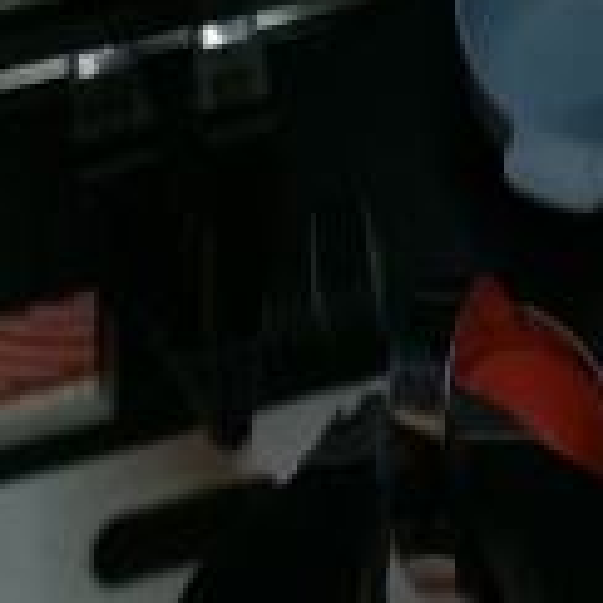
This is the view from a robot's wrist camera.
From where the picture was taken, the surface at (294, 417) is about 12.5 inches away.
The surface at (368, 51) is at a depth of 15.3 inches.
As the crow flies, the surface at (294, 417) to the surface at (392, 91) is 5.3 inches.
